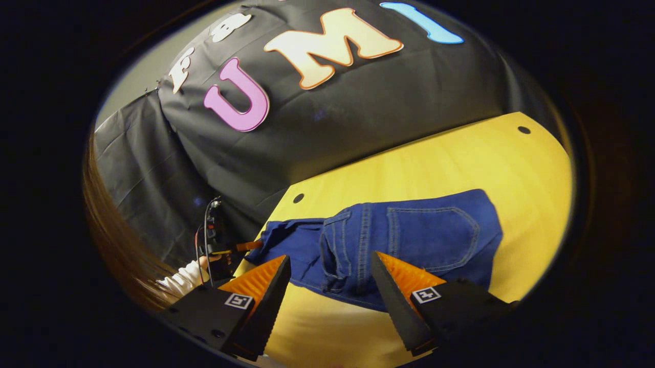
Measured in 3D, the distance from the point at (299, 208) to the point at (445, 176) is 43.1cm.
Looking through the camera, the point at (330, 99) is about 41.8cm away.
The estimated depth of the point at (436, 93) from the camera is 32.5cm.
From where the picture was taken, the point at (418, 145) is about 43.7cm away.
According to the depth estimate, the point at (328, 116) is 45.7cm from the camera.
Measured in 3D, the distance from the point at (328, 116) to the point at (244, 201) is 61.1cm.
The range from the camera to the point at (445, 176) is 28.3cm.
